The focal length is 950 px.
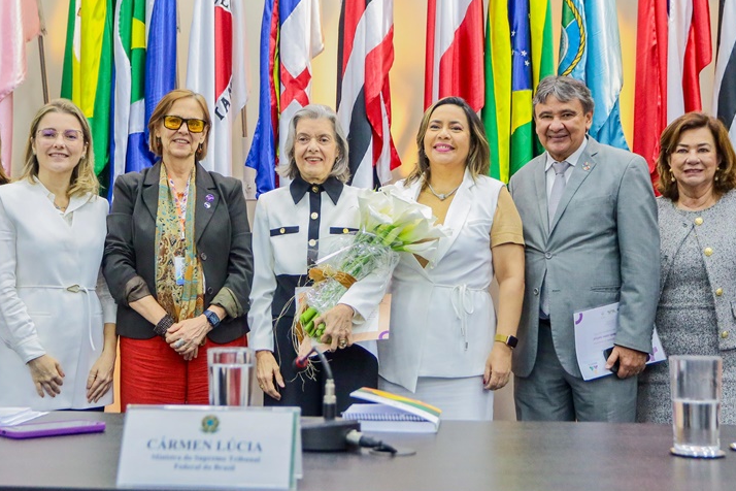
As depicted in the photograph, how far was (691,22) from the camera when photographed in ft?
12.2

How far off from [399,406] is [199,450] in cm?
62

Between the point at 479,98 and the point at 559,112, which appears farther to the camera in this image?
the point at 479,98

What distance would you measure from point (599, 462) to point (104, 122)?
2.75m

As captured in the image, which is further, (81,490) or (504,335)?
(504,335)

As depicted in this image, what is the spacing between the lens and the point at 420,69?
412 centimetres

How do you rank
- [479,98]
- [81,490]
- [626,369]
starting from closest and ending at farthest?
[81,490] → [626,369] → [479,98]

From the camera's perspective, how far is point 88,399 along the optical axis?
2.80 meters

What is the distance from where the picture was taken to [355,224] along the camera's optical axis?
2736 mm

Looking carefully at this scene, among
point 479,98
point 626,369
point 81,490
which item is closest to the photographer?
point 81,490

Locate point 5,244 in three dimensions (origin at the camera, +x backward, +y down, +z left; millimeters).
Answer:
(-2721, -1, 1055)

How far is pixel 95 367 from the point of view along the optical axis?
9.15ft

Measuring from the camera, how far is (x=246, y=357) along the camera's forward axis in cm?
156

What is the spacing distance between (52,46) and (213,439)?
10.7ft

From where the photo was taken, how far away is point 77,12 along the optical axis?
3.70 meters

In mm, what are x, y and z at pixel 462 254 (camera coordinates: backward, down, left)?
(-2699, 24, -265)

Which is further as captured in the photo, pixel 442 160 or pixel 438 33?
pixel 438 33

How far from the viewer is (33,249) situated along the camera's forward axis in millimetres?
2739

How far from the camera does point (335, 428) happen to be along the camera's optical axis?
150 cm

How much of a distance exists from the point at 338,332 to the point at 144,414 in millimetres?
1326

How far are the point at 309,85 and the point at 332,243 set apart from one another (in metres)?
1.25

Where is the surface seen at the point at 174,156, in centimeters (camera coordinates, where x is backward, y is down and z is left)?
(-292, -28, 60)

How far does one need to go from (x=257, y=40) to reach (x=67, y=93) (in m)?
0.88
